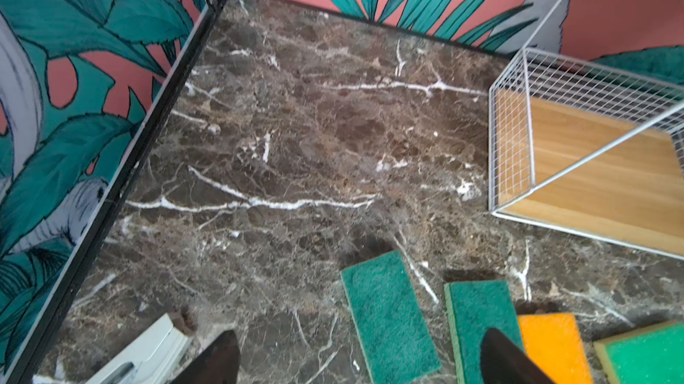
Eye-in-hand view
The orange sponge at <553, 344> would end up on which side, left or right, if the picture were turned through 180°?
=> left
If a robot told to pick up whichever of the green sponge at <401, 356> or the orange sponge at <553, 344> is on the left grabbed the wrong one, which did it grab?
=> the orange sponge
